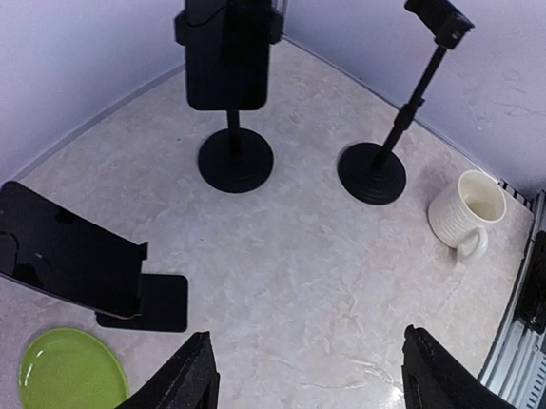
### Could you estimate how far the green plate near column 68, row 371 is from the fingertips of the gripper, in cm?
37

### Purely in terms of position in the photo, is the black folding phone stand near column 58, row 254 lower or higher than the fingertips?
higher

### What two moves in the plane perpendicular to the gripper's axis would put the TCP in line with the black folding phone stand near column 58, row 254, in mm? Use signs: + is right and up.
-185, -50

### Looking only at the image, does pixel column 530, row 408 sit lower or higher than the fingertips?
lower

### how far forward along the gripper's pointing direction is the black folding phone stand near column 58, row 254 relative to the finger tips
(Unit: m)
0.09

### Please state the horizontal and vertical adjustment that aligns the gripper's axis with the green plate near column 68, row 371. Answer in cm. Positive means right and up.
-28, -23

